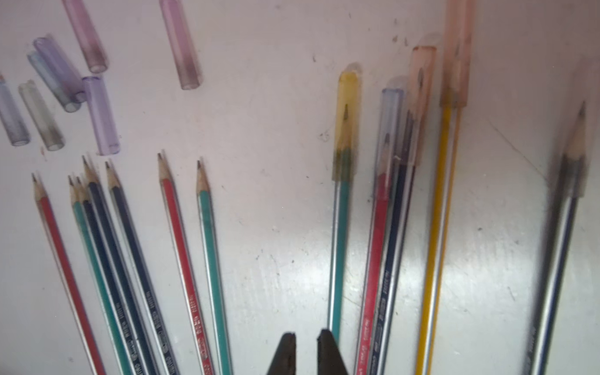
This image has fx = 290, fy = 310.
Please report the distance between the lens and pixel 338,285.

About 161 mm

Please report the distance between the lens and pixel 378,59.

About 135 mm

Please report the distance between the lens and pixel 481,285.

About 136 mm

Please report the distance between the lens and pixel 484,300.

About 136 mm

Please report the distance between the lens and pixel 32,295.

About 265 mm

